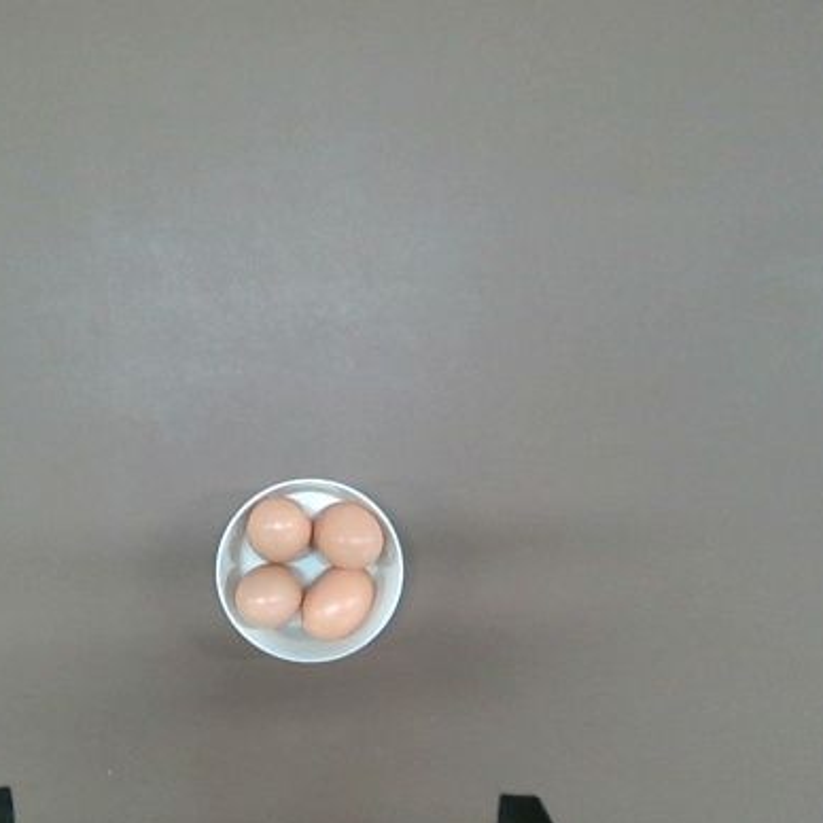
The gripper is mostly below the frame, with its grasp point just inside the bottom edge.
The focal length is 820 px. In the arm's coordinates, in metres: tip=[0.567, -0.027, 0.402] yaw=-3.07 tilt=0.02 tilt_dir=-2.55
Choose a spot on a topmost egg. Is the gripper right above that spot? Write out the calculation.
Topmost egg: pixel (276, 524)
Spot straight below the gripper: (282, 549)
Gap right in the picture ≈ -0.004 m
Gap up in the picture ≈ 0.015 m
Picture right, in the arm's axes = (cos(yaw), sin(yaw)) = (cos(-3.07), sin(-3.07)) = (-0.997, -0.072)
Picture up, in the arm's axes = (-sin(yaw), cos(yaw)) = (0.072, -0.997)
Move = gap right × picture right + gap up × picture up = -0.004 × (-0.997, -0.072) + 0.015 × (0.072, -0.997) = (0.005, -0.015) m
Goal = tip + move = (0.567, -0.027) + (0.005, -0.015) = (0.572, -0.042) m
Distance to move = √(0.005² + (-0.015)²) = 0.016 m
Lined up (within 0.02 m)? 0.016 < 0.02, so yes
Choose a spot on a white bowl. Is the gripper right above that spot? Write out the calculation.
White bowl: pixel (285, 641)
Spot straight below the gripper: (282, 549)
Gap right in the picture ≈ 0.000 m
Gap up in the picture ≈ -0.063 m
Picture right, in the arm's axes = (cos(yaw), sin(yaw)) = (cos(-3.07), sin(-3.07)) = (-0.997, -0.072)
Picture up, in the arm's axes = (-sin(yaw), cos(yaw)) = (0.072, -0.997)
Move = gap right × picture right + gap up × picture up = 0.000 × (-0.997, -0.072) + (-0.063) × (0.072, -0.997) = (-0.005, 0.063) m
Goal = tip + move = (0.567, -0.027) + (-0.005, 0.063) = (0.562, 0.036) m
Distance to move = √((-0.005)² + 0.063²) = 0.063 m
Lined up (within 0.02 m)? 0.063 ≥ 0.02, so no
